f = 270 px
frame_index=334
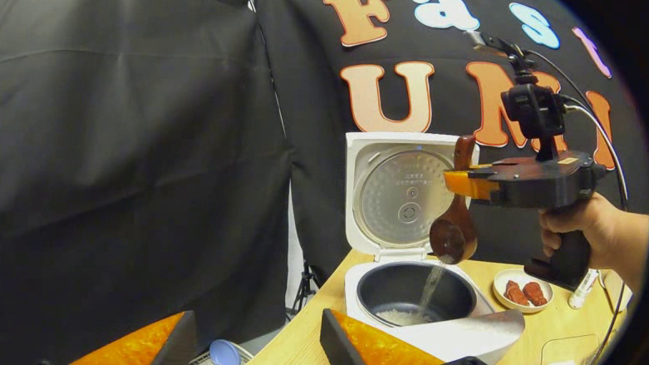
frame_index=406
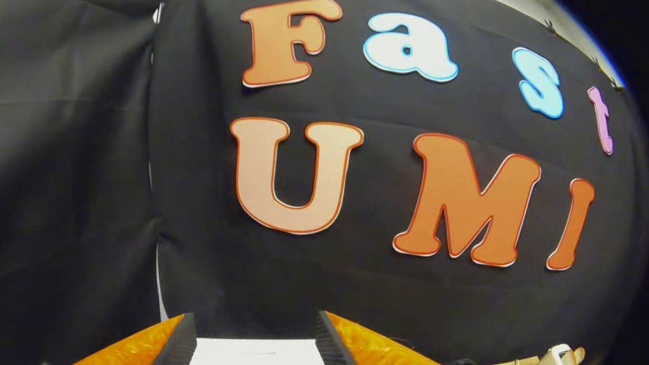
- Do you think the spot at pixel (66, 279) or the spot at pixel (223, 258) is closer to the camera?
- the spot at pixel (66, 279)
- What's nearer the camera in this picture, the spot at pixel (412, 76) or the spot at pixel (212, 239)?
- the spot at pixel (412, 76)
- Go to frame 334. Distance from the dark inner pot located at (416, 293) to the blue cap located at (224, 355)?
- about 0.940 meters
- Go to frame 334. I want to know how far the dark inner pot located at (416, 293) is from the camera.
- about 0.500 meters
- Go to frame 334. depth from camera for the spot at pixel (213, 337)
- about 0.819 meters
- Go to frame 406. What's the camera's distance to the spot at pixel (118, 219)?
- about 0.574 meters
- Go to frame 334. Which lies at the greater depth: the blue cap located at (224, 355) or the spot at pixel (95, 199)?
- the blue cap located at (224, 355)
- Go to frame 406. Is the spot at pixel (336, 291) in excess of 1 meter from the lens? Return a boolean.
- false
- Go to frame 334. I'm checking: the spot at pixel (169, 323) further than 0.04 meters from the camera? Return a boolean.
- true
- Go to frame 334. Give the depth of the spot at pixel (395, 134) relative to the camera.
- about 0.430 meters
